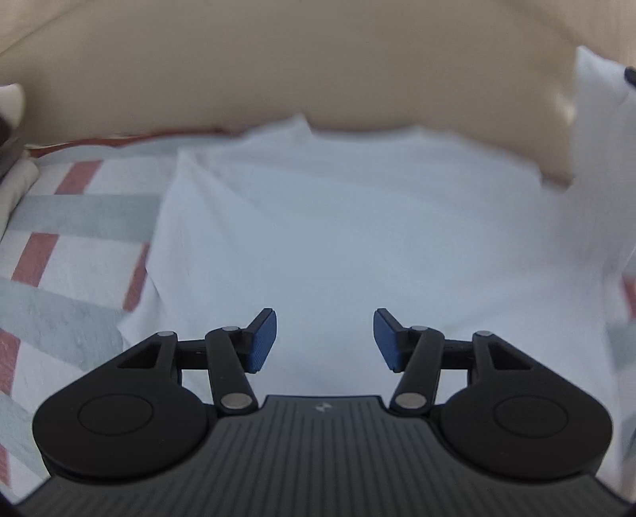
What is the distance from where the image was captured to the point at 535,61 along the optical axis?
0.729ft

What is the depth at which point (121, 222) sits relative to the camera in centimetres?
26.7

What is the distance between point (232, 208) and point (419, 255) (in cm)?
19.5

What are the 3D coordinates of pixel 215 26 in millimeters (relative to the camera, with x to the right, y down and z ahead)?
(-123, -270, 242)

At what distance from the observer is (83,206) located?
0.28 metres

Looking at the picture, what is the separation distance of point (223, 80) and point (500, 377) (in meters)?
0.39

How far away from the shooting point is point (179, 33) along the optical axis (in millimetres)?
244

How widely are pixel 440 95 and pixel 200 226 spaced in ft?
1.05

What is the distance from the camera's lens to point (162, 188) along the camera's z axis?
0.985 ft

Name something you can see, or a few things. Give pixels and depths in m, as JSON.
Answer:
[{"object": "pale white garment", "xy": [357, 238], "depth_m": 0.289}, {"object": "beige padded headboard", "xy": [318, 67], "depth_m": 0.294}, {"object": "striped bedcover", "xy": [79, 214], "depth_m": 0.267}]

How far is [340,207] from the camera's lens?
1.011 feet

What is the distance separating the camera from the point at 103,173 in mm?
309

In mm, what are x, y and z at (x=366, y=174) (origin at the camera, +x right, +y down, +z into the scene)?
(51, -102, 335)

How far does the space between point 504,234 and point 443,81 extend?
0.661 feet

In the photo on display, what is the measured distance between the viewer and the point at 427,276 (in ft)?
0.89

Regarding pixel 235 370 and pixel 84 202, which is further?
pixel 84 202

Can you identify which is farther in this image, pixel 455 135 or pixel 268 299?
pixel 455 135

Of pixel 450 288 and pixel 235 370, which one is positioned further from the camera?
pixel 450 288
